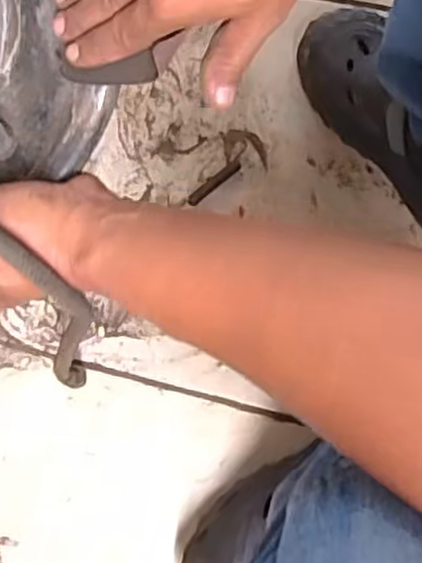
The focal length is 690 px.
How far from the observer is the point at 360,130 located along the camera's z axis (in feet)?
2.10

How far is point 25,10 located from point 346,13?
0.38 meters

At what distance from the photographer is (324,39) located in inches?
24.84

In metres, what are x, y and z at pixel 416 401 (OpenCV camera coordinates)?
(0.063, 0.035, 0.245)

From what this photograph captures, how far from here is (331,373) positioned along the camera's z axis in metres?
0.26

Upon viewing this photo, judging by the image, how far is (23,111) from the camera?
0.37m

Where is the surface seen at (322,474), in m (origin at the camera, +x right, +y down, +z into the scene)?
(0.040, 0.070, 0.298)

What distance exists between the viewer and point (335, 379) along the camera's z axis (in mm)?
260

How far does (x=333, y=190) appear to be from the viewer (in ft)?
2.18

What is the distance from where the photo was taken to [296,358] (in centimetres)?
27.0

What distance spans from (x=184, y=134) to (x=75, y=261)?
0.35m

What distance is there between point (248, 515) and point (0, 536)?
207 mm

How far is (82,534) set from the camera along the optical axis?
62.4cm

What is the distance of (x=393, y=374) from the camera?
25.0 cm

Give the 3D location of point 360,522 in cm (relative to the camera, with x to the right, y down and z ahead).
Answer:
(4.7, 7.6, 26.3)
